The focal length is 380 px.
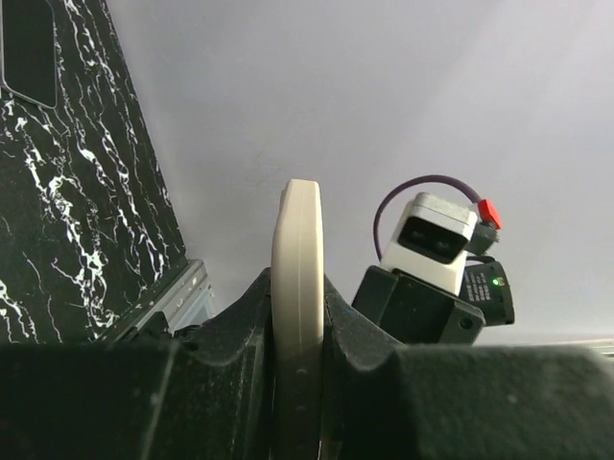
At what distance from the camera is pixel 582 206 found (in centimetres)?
63.7

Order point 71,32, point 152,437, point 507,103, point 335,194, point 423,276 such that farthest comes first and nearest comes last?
1. point 335,194
2. point 507,103
3. point 71,32
4. point 423,276
5. point 152,437

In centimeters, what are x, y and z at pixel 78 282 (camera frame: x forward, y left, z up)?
(48.5, 28.9, -6.4)

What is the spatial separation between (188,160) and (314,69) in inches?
11.43

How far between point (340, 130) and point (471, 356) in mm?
650

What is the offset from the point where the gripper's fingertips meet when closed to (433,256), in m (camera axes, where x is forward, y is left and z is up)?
(0.115, -0.096, 0.002)

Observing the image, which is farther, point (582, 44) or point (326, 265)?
point (326, 265)

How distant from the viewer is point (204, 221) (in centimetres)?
77.7

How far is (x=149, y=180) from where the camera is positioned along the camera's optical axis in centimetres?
67.5

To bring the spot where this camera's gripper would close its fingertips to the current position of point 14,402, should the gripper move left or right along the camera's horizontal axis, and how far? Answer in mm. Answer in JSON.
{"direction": "left", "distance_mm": 22}

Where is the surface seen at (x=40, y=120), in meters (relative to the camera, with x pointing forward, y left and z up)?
(0.461, 0.322, 0.140)

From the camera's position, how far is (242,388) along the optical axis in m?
0.058

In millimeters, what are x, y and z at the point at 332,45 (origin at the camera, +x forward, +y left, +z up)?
(607, -53, 305)

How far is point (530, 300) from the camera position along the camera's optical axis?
0.734m

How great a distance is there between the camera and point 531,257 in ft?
2.274

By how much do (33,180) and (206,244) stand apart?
392 millimetres

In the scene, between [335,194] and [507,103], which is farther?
[335,194]

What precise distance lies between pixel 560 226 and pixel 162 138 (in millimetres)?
744

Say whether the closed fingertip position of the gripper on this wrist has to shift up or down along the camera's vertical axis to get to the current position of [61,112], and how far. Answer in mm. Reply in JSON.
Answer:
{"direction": "up", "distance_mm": 179}

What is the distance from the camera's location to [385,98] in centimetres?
61.8

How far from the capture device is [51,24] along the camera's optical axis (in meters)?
0.499

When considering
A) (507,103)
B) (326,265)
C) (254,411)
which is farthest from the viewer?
(326,265)

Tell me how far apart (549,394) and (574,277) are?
0.833 metres

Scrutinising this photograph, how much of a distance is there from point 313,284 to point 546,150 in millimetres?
668

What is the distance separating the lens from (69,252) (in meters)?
0.479

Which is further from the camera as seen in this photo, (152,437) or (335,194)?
(335,194)

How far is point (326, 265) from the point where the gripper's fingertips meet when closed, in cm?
62.7
